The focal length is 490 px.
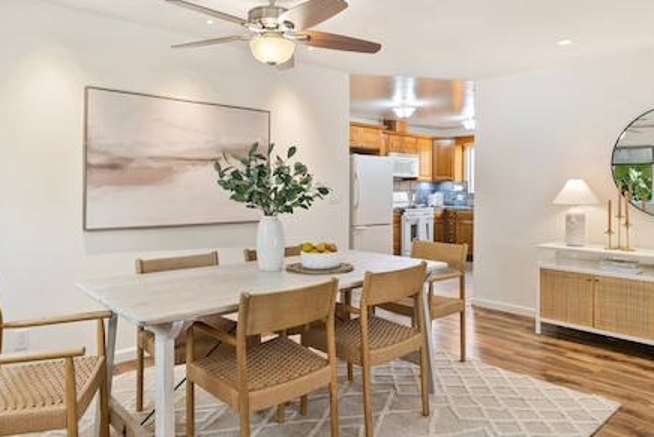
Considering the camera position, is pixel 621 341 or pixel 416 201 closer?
pixel 621 341

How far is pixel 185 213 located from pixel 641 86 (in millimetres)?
3748

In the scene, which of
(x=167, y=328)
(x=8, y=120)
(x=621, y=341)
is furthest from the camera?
(x=621, y=341)

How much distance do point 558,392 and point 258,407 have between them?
6.35ft

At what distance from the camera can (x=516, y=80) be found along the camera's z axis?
4666 mm

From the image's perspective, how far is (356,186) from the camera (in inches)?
214

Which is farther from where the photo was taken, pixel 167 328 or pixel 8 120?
pixel 8 120

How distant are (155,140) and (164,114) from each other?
20cm

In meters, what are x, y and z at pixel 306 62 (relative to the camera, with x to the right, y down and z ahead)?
(-0.16, -1.39, 4.50)

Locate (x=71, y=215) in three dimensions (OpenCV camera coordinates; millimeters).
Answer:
(-1659, -10, 3394)

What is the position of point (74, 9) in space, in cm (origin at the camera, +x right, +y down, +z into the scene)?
(-160, -132, 338)

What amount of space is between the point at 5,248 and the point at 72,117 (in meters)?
0.91

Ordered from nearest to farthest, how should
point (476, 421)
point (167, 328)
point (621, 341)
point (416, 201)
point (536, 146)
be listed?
point (167, 328) → point (476, 421) → point (621, 341) → point (536, 146) → point (416, 201)

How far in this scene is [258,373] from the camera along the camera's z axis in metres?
2.01

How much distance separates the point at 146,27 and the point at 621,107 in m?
3.74

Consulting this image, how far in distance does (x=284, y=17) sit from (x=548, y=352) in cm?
297

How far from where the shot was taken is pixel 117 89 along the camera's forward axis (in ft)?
11.6

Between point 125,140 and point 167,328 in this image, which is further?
point 125,140

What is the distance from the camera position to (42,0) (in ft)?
10.7

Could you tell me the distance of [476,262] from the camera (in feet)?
16.5

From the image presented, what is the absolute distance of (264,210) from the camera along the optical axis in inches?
107

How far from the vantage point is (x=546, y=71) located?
4.43 metres

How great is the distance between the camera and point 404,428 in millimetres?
2432
